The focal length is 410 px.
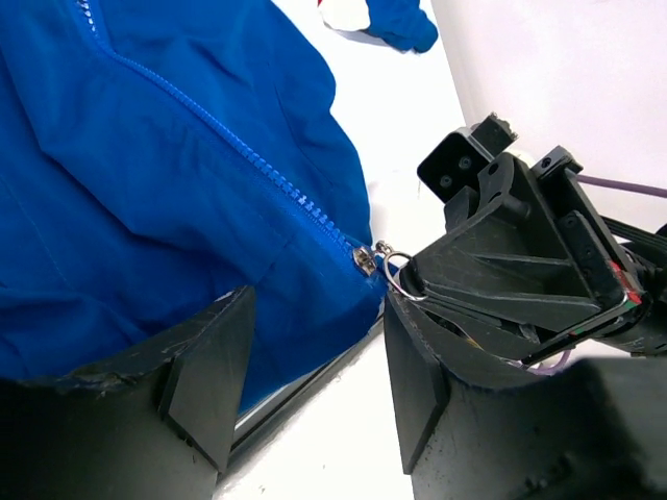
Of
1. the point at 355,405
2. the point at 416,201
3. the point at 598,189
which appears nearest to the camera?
the point at 355,405

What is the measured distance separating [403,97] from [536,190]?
0.325 meters

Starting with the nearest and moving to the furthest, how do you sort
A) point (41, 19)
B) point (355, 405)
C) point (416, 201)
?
point (41, 19)
point (355, 405)
point (416, 201)

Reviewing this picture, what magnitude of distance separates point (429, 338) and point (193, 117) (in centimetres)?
13.7

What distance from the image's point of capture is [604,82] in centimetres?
57.7

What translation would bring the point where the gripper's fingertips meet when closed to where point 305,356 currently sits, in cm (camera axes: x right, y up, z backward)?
(-0.6, -2.7, -2.5)

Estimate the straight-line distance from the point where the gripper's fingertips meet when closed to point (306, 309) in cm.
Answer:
2.0

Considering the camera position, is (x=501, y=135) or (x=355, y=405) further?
(x=355, y=405)

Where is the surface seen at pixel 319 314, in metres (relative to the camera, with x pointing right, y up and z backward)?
(-0.006, -0.024, -0.166)

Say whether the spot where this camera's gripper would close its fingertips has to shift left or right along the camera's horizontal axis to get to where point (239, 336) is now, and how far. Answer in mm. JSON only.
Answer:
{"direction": "left", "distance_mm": 23}

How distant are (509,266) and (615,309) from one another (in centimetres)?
4.4

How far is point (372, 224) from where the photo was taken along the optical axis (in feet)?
1.285

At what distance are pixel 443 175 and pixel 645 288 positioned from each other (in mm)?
134

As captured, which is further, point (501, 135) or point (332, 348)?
point (501, 135)

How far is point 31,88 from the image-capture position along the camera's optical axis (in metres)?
0.161

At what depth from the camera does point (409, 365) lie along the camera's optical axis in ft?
0.314

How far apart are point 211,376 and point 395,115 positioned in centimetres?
42.9

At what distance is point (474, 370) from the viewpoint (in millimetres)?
76

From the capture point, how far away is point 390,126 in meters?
0.456

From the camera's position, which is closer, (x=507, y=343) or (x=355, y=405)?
(x=507, y=343)

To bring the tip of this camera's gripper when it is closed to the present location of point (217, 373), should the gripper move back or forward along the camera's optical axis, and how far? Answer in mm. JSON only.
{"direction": "back", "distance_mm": 46}

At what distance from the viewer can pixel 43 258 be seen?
165mm

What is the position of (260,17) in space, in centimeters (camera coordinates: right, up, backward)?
(-5.1, 16.4, -28.1)

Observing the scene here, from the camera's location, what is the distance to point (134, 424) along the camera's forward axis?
6.1cm

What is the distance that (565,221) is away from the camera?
0.635ft

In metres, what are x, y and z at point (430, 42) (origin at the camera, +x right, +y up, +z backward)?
(0.134, 0.292, -0.560)

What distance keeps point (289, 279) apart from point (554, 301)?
10.6 cm
